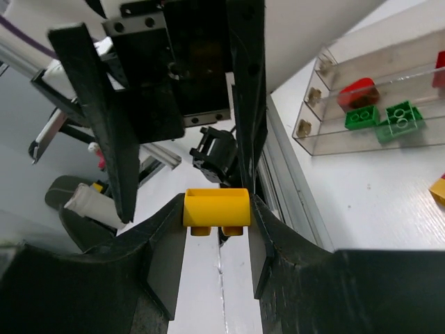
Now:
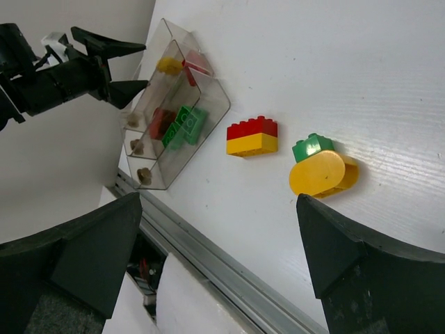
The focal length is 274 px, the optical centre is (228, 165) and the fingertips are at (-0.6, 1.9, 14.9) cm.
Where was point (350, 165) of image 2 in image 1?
out of view
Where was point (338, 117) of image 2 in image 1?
out of view
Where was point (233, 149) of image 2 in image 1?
[442, 192]
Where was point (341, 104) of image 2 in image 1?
out of view
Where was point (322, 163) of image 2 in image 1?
out of view
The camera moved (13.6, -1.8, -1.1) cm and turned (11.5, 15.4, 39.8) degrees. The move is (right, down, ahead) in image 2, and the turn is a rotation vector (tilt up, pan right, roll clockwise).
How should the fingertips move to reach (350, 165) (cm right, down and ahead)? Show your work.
Same point in image 1: out of view, so can't triangulate
Depth by eye ≈ 25.8 cm
Right of the camera = (x − centre x) × depth / focal length = (350 − 228) × 25.8 / 274 = 11.5 cm
Down from the camera = (y − centre y) × depth / focal length = (165 − 165) × 25.8 / 274 = 0.0 cm
Offset = (right, down, depth) − fingertips = (11.5, 0.0, 25.8) − (-0.6, 1.9, 14.9) = (12.1, -1.9, 10.9) cm
Would the fingertips close on that exact spot? no
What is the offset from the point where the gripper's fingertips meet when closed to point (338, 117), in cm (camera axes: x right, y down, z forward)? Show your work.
Same point in image 1: out of view, so can't triangulate
Depth by eye ≈ 29.3 cm
Right of the camera = (x − centre x) × depth / focal length = (338 − 228) × 29.3 / 274 = 11.8 cm
Down from the camera = (y − centre y) × depth / focal length = (117 − 165) × 29.3 / 274 = -5.1 cm
Offset = (right, down, depth) − fingertips = (11.8, -5.1, 29.3) − (-0.6, 1.9, 14.9) = (12.4, -7.0, 14.4) cm
Would the fingertips close on that exact spot? no
